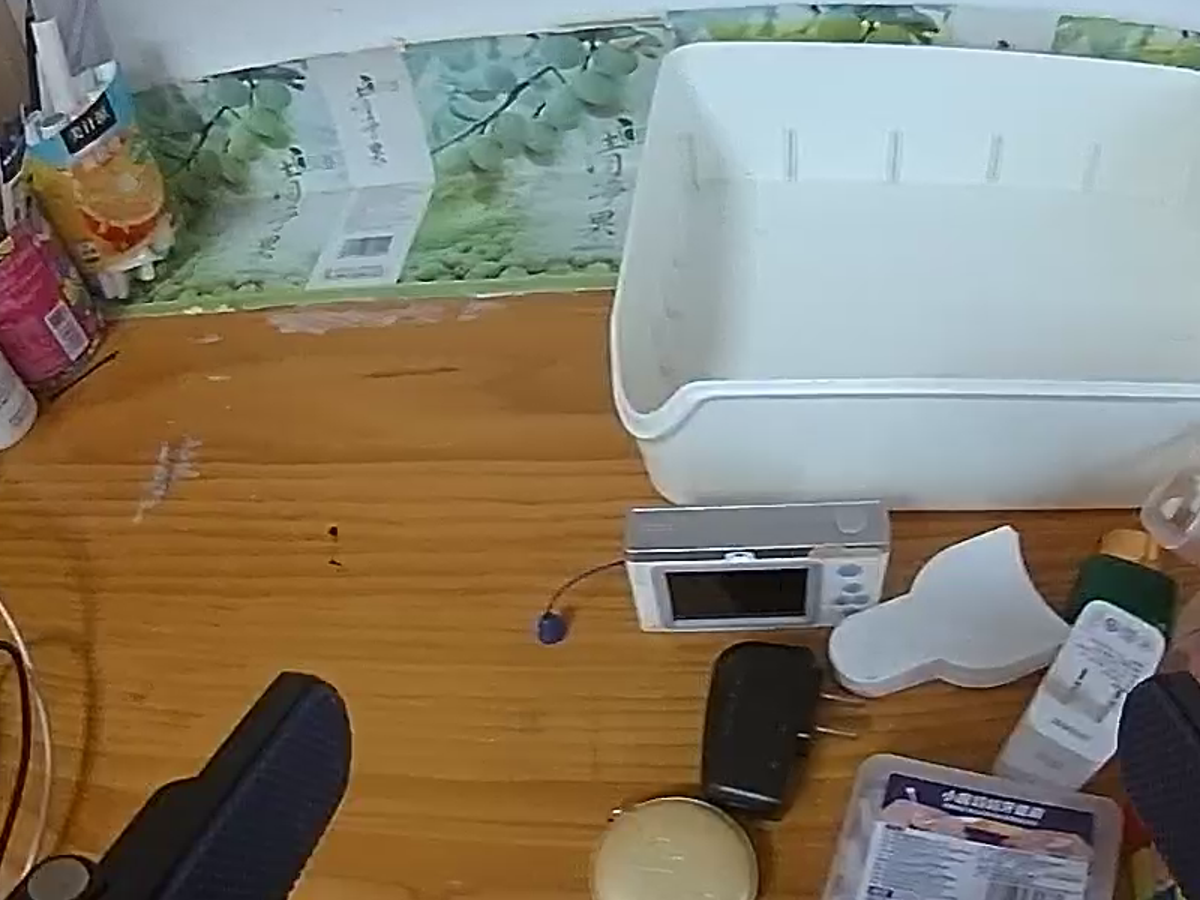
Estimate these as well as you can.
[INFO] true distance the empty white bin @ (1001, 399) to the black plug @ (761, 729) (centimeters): 14
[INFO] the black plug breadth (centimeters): 4
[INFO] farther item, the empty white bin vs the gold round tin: empty white bin
